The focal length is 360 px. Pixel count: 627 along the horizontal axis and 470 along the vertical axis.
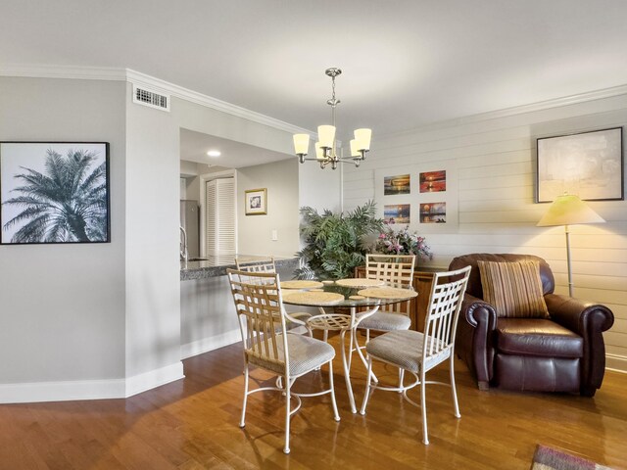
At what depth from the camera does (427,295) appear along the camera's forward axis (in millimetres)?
3766

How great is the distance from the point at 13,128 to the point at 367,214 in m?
3.54

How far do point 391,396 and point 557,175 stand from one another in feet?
8.59

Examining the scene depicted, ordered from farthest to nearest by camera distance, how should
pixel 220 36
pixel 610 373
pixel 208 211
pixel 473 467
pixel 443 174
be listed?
pixel 208 211 → pixel 443 174 → pixel 610 373 → pixel 220 36 → pixel 473 467

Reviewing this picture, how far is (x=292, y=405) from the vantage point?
257 cm

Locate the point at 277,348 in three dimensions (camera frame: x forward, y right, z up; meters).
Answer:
(2.22, -0.22, -0.70)

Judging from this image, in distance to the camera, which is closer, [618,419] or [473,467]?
[473,467]

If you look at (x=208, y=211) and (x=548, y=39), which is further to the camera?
(x=208, y=211)

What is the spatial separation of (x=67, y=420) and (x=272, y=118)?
10.4 ft

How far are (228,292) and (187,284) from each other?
1.73 feet

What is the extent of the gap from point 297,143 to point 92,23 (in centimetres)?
145

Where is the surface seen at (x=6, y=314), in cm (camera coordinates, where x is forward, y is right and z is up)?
(264, -226, -59)

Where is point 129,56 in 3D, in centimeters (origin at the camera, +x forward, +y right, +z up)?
(253, -130, 127)

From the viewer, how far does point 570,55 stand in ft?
8.47

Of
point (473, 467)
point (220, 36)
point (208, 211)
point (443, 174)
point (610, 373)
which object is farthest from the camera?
point (208, 211)

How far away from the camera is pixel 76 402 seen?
266 cm

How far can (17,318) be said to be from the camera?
8.70 feet

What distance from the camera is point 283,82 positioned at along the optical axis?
9.77 feet

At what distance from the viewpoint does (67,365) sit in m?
2.72

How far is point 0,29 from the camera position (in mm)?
2162

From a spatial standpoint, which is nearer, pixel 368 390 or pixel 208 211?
pixel 368 390

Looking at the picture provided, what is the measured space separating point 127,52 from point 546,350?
367 cm

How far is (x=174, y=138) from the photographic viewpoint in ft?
10.1
